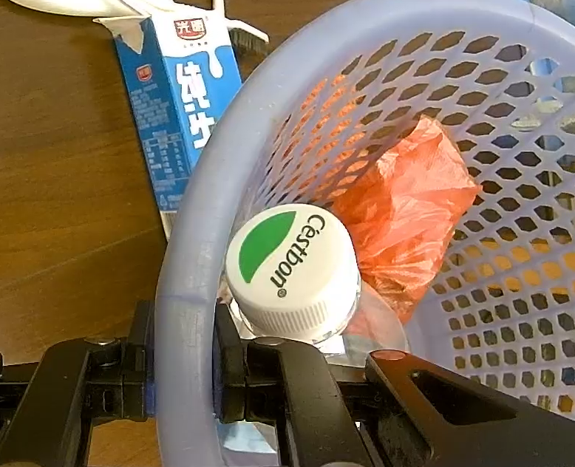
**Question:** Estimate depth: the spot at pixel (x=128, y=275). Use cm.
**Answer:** 27.7

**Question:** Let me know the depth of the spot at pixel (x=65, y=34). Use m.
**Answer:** 0.251

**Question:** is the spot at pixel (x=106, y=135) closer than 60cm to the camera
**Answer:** yes

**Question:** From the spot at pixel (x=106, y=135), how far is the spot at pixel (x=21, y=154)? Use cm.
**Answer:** 4.7

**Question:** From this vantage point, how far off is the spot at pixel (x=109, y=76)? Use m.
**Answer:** 0.269

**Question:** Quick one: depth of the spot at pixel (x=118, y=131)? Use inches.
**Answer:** 10.8

